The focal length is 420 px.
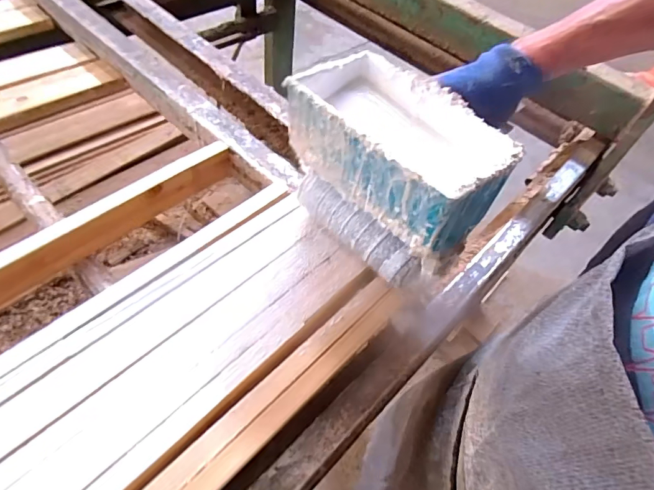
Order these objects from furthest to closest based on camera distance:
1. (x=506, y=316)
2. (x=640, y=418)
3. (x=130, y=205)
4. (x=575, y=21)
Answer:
(x=506, y=316)
(x=130, y=205)
(x=575, y=21)
(x=640, y=418)

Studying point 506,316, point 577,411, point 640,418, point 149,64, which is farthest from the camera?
point 506,316

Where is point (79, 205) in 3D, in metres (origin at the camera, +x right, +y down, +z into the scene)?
(-0.873, -0.139, 1.482)

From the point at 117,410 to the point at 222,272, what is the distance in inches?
5.97

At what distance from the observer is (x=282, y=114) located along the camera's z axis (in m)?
0.589

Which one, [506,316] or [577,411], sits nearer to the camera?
[577,411]

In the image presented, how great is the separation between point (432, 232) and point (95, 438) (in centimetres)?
30.4

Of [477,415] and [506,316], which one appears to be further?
[506,316]

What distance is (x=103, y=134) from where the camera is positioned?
66.77 inches

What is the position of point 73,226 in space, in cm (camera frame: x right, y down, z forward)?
(-27.8, -2.0, 46.1)

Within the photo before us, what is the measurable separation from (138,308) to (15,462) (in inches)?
5.57

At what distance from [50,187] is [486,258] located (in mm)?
1561

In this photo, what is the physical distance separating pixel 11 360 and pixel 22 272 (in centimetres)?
12.6

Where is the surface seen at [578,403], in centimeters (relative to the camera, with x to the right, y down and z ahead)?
(14.0, 8.8, 23.4)

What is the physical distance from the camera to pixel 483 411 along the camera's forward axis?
362 mm

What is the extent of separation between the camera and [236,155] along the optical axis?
560 mm

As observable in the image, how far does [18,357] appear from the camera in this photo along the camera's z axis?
0.358 meters

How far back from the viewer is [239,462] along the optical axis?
33.1cm

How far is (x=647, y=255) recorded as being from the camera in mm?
252

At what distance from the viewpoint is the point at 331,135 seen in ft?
1.160

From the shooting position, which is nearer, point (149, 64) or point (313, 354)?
point (313, 354)

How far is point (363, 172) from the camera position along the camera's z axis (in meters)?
0.344

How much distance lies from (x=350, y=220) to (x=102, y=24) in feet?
2.057
